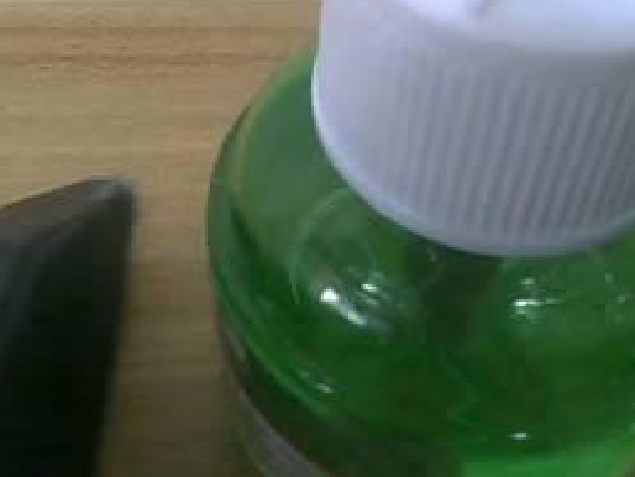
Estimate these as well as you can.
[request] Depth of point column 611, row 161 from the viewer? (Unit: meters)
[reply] 0.062
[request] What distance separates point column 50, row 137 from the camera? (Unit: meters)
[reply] 0.118
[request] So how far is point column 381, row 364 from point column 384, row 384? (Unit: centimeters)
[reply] 0.2
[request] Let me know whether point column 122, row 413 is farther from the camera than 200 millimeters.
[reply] No
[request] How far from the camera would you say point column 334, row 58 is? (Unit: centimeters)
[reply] 6.5
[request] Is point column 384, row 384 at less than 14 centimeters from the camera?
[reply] Yes
